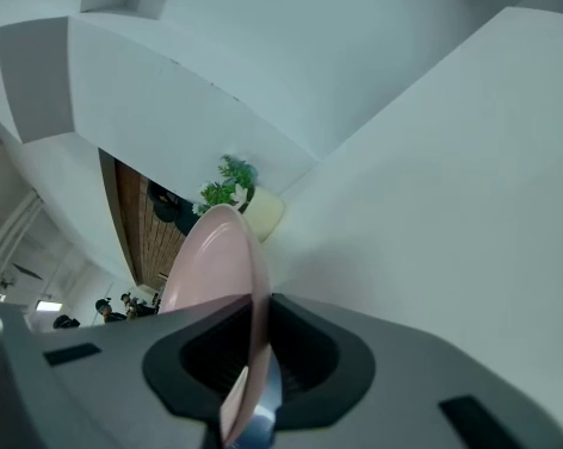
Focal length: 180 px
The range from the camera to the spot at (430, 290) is 12 centimetres.
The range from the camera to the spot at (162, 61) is 23 centimetres.
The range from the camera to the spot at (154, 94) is 28 centimetres.
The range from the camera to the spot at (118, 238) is 127 centimetres.
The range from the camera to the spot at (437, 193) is 15 centimetres.
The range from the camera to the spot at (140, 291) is 348 centimetres.
